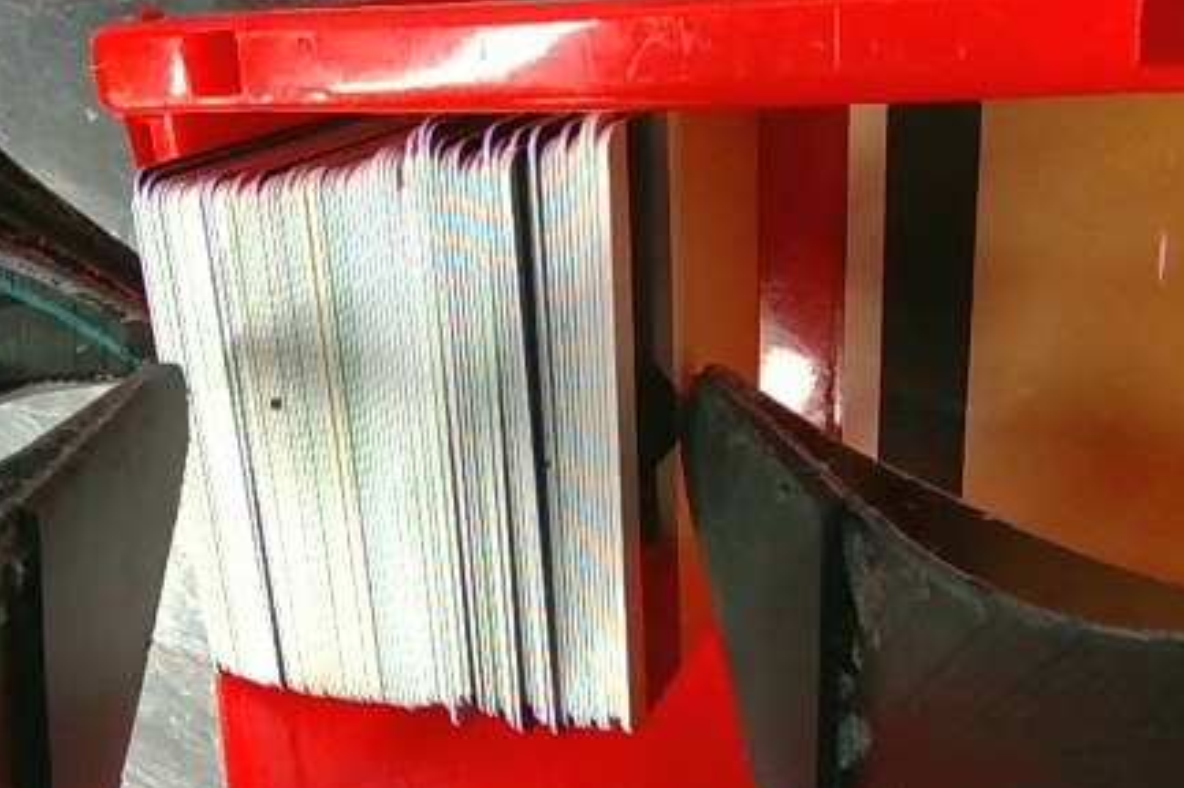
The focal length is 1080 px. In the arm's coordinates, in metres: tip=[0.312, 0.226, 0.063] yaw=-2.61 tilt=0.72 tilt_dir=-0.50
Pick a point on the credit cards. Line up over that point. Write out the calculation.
Credit cards: at (392, 422)
Spot straight below the gripper: (428, 387)
Error right in the image ≈ -0.003 m
Error up in the image ≈ -0.004 m
Image right, in the arm's axes = (cos(yaw), sin(yaw)) = (cos(-2.61), sin(-2.61)) = (-0.862, -0.507)
Image up, in the arm's axes = (-sin(yaw), cos(yaw)) = (0.507, -0.862)
Move = error right × image right + error up × image up = -0.003 × (-0.862, -0.507) + (-0.004) × (0.507, -0.862) = (0.001, 0.005) m
Target = tip + move = (0.312, 0.226) + (0.001, 0.005) = (0.313, 0.231) m
Distance to move = √(0.001² + 0.005²) = 0.005 m
Lined up to begin with (within 0.02 m)? 0.005 < 0.02, so yes
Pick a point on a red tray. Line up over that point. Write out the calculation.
Red tray: at (668, 53)
Spot straight below the gripper: (428, 387)
Error right in the image ≈ 0.037 m
Error up in the image ≈ 0.049 m
Image right, in the arm's axes = (cos(yaw), sin(yaw)) = (cos(-2.61), sin(-2.61)) = (-0.862, -0.507)
Image up, in the arm's axes = (-sin(yaw), cos(yaw)) = (0.507, -0.862)
Move = error right × image right + error up × image up = 0.037 × (-0.862, -0.507) + 0.049 × (0.507, -0.862) = (-0.007, -0.061) m
Target = tip + move = (0.312, 0.226) + (-0.007, -0.061) = (0.305, 0.165) m
Distance to move = √((-0.007)² + (-0.061)²) = 0.061 m
Lined up to begin with (within 0.02 m)? 0.061 ≥ 0.02, so no
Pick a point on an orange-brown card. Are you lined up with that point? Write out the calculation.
Orange-brown card: at (1106, 313)
Spot straight below the gripper: (428, 387)
Error right in the image ≈ 0.088 m
Error up in the image ≈ 0.006 m
Image right, in the arm's axes = (cos(yaw), sin(yaw)) = (cos(-2.61), sin(-2.61)) = (-0.862, -0.507)
Image up, in the arm's axes = (-sin(yaw), cos(yaw)) = (0.507, -0.862)
Move = error right × image right + error up × image up = 0.088 × (-0.862, -0.507) + 0.006 × (0.507, -0.862) = (-0.073, -0.050) m
Target = tip + move = (0.312, 0.226) + (-0.073, -0.050) = (0.239, 0.176) m
Distance to move = √((-0.073)² + (-0.050)²) = 0.088 m
Lined up (within 0.02 m)? 0.088 ≥ 0.02, so no
